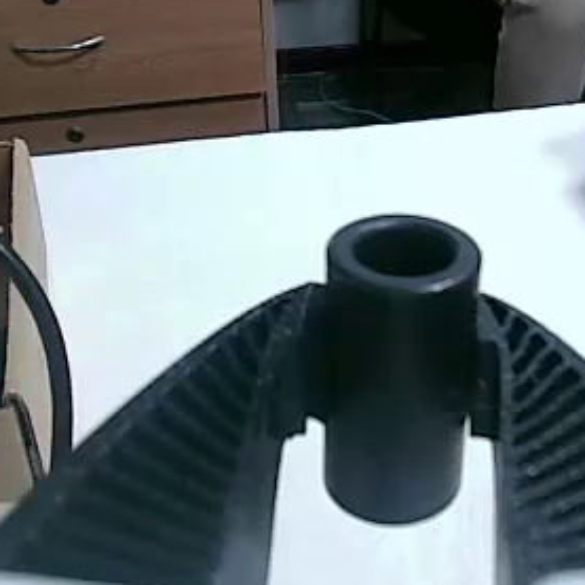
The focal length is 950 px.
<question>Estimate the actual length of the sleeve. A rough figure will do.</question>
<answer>Approx. 4 cm</answer>
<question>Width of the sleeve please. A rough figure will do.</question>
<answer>Approx. 2 cm</answer>
